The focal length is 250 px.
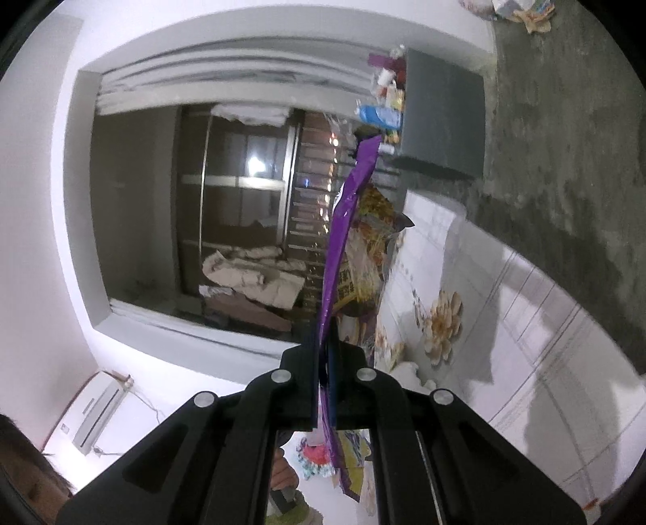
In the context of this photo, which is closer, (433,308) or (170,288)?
(433,308)

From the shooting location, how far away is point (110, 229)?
196.7cm

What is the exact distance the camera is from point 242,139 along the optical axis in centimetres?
226.4

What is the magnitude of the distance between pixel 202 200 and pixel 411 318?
8.896ft

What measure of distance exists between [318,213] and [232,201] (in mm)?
950

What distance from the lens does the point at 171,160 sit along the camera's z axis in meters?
2.280

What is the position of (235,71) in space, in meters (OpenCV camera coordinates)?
(-0.472, -1.082, 1.008)

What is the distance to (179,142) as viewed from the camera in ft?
7.520

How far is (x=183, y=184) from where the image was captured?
2.468 m

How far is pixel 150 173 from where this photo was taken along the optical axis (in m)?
2.246

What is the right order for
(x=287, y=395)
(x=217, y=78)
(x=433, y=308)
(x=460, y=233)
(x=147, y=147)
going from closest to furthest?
(x=287, y=395) < (x=460, y=233) < (x=433, y=308) < (x=217, y=78) < (x=147, y=147)

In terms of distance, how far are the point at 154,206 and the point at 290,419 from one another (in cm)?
316.2

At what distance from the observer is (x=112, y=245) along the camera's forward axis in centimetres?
200.9

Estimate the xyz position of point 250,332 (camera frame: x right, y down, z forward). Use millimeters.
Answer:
(-663, 622, 2241)

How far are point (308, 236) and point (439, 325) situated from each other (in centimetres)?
230.1

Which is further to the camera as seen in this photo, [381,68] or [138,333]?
[138,333]

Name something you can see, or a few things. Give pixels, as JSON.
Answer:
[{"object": "big dark window", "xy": [210, 218]}]

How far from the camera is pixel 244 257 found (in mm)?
2370
